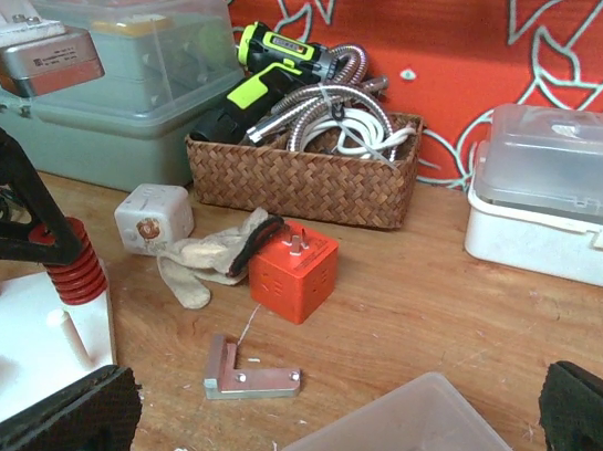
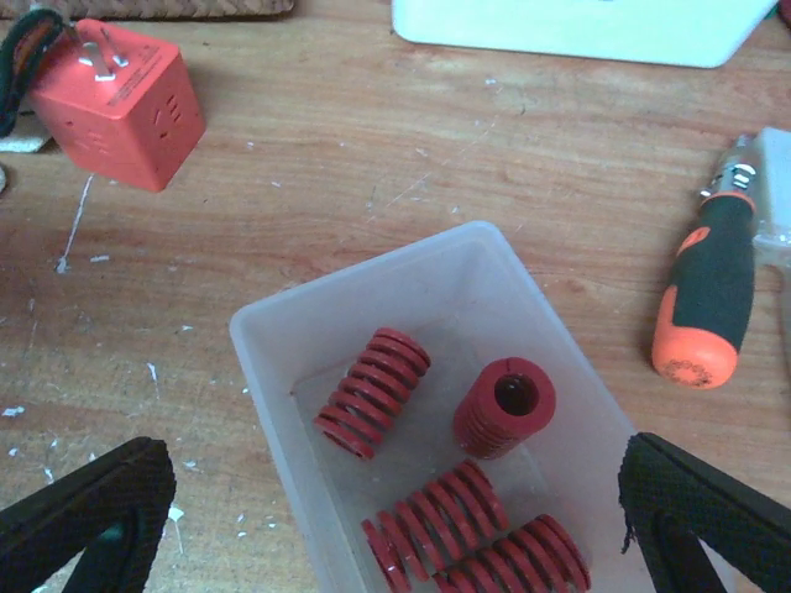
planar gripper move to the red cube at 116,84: Left: 5.6 inches and up: 2.3 inches
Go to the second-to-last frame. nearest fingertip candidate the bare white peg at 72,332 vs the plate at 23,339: The bare white peg
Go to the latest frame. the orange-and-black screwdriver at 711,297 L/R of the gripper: Right
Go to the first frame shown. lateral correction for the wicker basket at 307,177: Left
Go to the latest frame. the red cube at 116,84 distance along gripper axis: 7.4 inches
